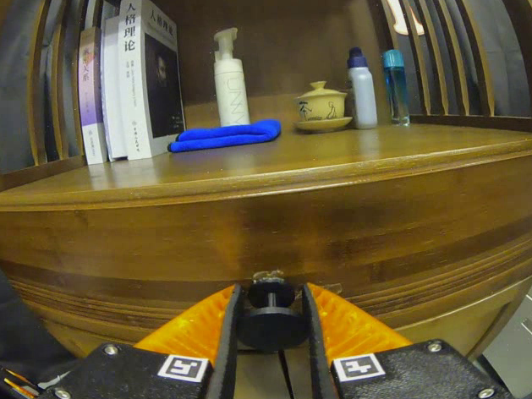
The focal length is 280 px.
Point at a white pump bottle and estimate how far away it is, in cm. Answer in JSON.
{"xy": [232, 95], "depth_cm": 37.5}
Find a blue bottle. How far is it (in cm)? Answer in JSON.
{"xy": [393, 57], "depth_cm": 36.9}
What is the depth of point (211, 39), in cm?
44.6
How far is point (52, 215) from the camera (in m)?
0.147
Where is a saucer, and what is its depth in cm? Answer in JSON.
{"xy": [326, 124], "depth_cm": 37.0}
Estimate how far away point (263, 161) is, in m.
0.193
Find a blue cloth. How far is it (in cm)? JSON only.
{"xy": [198, 139], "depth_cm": 34.8}
